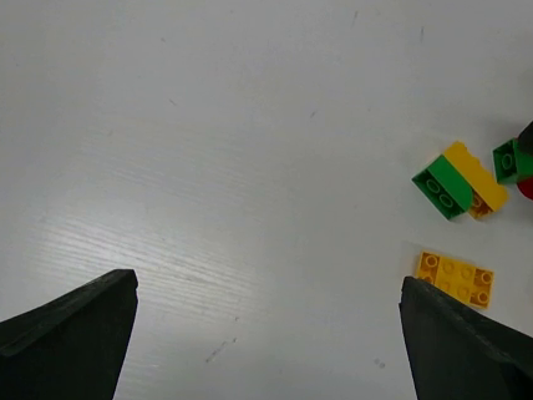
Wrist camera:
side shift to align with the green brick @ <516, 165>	Right 0.197 m
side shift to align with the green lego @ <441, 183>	Right 0.128 m
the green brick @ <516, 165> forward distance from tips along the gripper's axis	0.220 m
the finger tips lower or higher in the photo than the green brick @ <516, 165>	Lower
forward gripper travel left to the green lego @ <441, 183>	0.193 m
